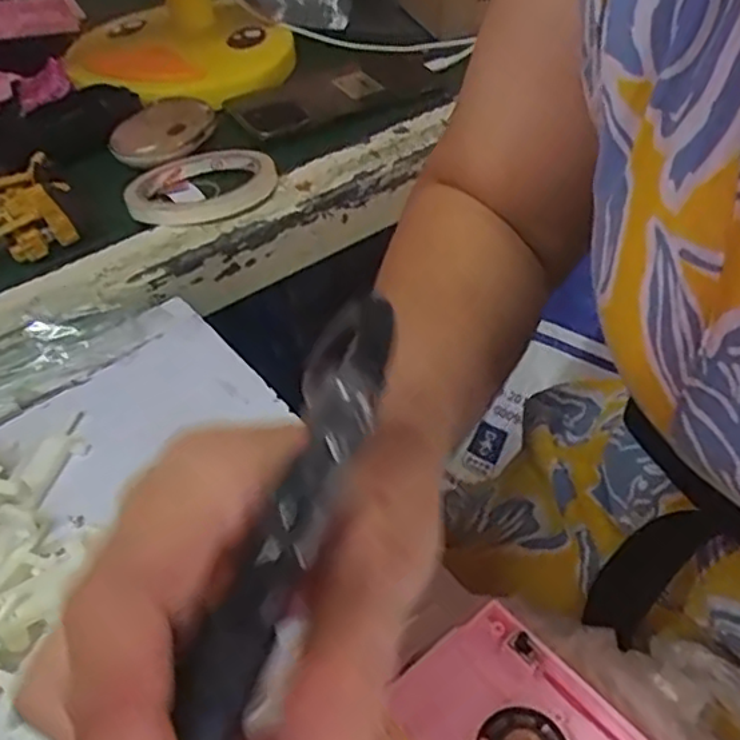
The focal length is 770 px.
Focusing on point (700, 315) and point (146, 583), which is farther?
point (700, 315)

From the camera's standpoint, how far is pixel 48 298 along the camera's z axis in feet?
1.425

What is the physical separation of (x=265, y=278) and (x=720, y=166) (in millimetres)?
338

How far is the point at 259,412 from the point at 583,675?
20.4 centimetres

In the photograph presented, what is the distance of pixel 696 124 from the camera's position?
217mm

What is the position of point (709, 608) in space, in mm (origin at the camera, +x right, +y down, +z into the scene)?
(131, 92, 298)

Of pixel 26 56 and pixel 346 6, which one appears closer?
pixel 26 56

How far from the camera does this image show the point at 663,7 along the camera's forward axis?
0.739 ft

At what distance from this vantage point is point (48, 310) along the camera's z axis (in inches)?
16.81

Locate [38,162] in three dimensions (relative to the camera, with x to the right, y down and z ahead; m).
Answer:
(-0.208, -0.130, 0.484)

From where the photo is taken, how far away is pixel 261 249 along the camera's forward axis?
1.605ft

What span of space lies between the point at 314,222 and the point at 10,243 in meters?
0.188

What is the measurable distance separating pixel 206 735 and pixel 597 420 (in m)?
0.367

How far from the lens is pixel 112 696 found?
0.132 metres

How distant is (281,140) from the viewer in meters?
0.567

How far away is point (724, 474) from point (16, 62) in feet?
2.584

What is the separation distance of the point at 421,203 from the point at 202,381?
0.475 feet

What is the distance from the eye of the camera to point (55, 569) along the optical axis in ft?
1.019

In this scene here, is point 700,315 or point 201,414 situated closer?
point 700,315

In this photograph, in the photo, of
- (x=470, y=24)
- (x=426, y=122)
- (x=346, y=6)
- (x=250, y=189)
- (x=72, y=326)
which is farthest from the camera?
(x=346, y=6)

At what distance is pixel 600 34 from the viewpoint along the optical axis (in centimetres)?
24.3

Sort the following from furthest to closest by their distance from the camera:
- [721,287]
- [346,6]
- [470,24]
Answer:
[346,6] > [470,24] > [721,287]

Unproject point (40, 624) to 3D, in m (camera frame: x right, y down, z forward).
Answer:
(-0.127, 0.099, 0.298)
